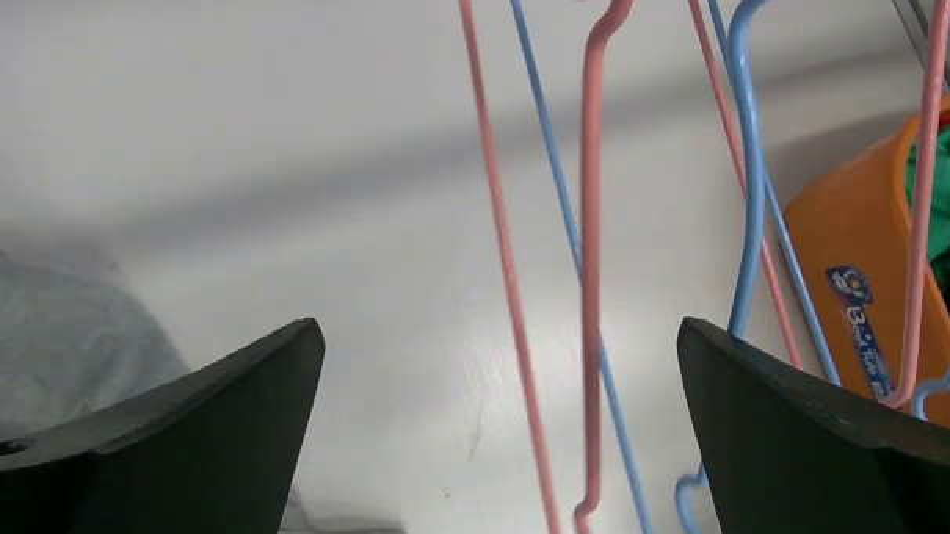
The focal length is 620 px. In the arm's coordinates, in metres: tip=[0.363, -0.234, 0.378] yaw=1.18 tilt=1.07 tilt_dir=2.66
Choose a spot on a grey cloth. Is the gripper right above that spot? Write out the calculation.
Grey cloth: at (82, 349)
Where the gripper would land: (434, 356)
Gap right in the image ≈ -0.250 m
Gap up in the image ≈ 0.004 m
Image right, in the arm's axes = (cos(yaw), sin(yaw)) = (cos(1.18), sin(1.18)) = (0.381, 0.925)
Image up, in the arm's axes = (-sin(yaw), cos(yaw)) = (-0.925, 0.381)
Move = gap right · image right + gap up · image up = -0.250 · (0.381, 0.925) + 0.004 · (-0.925, 0.381) = (-0.099, -0.230) m
New position = tip + move = (0.363, -0.234) + (-0.099, -0.230) = (0.264, -0.464) m
Distance to move = √((-0.099)² + (-0.230)²) = 0.250 m
Lined up (within 0.02 m)? 0.250 ≥ 0.02, so no
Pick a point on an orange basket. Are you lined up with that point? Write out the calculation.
Orange basket: at (848, 221)
Where the gripper would land: (434, 356)
Gap right in the image ≈ 0.314 m
Gap up in the image ≈ 0.101 m
Image right, in the arm's axes = (cos(yaw), sin(yaw)) = (cos(1.18), sin(1.18)) = (0.381, 0.925)
Image up, in the arm's axes = (-sin(yaw), cos(yaw)) = (-0.925, 0.381)
Move = gap right · image right + gap up · image up = 0.314 · (0.381, 0.925) + 0.101 · (-0.925, 0.381) = (0.026, 0.329) m
New position = tip + move = (0.363, -0.234) + (0.026, 0.329) = (0.389, 0.095) m
Distance to move = √(0.026² + 0.329²) = 0.330 m
Lined up (within 0.02 m)? 0.330 ≥ 0.02, so no
